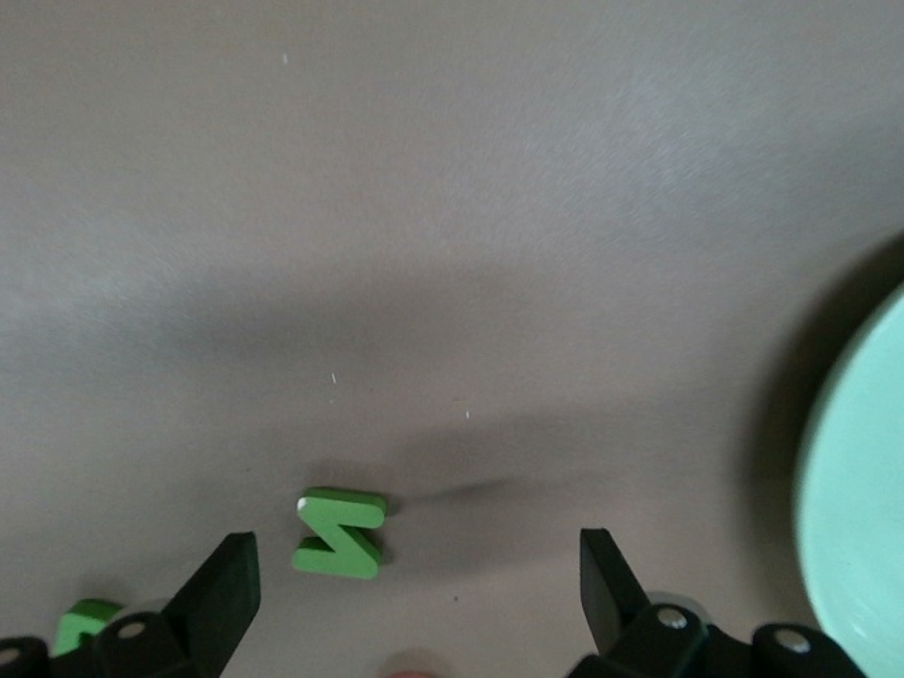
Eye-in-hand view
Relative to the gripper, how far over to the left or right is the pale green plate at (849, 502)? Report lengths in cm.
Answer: Right: 15.3 centimeters.
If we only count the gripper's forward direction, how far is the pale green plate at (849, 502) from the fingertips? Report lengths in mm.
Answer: 30 millimeters.
